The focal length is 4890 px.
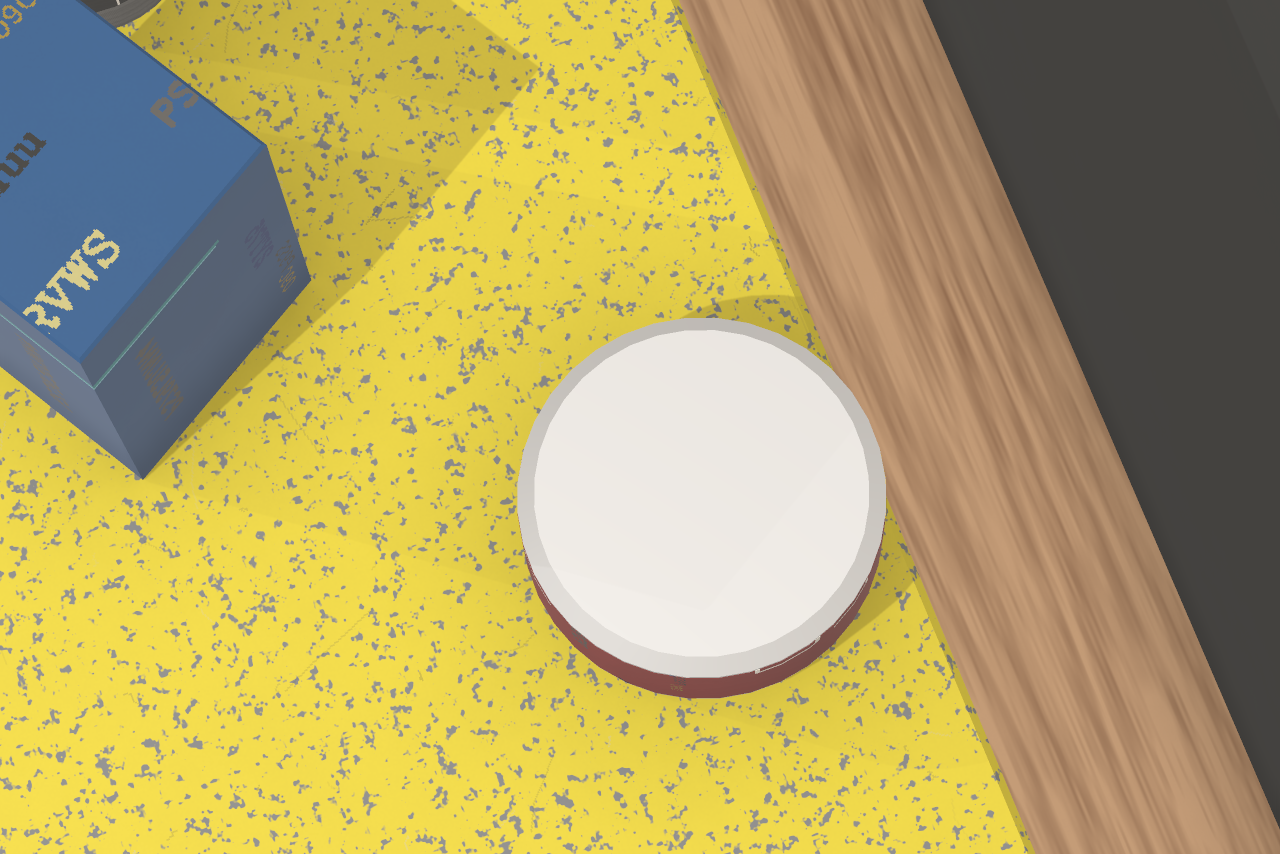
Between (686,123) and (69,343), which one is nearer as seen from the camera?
(69,343)

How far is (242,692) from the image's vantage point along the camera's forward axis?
1149 mm

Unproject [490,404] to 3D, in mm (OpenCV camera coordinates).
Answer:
(-36, -5, 1164)

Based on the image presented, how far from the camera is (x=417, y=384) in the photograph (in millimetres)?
1165

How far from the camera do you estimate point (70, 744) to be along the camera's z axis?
114.7 centimetres

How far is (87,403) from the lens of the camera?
110.6 cm

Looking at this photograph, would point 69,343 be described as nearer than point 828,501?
Yes

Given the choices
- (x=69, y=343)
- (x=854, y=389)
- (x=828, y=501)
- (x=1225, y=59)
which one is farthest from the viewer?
(x=854, y=389)

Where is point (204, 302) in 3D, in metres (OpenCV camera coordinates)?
(-0.098, -0.028, 1.104)

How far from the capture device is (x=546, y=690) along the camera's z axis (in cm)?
114.7

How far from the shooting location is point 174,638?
1152 millimetres

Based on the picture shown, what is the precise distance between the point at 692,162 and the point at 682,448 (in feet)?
0.283

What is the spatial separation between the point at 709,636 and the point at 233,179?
0.155 m

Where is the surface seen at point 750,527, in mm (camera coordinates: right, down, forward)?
(25, 23, 1119)

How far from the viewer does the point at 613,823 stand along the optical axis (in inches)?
44.86

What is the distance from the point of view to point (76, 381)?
1084 millimetres

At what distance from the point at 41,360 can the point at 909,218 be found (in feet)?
3.191

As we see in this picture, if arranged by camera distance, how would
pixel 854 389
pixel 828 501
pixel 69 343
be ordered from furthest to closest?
pixel 854 389 → pixel 828 501 → pixel 69 343

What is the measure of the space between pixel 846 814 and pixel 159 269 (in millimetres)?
213

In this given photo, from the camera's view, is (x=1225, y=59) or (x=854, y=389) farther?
(x=854, y=389)

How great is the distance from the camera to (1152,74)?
164.3 cm

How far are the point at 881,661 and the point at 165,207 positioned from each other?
20.9 cm

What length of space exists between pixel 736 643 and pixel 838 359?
91.4cm
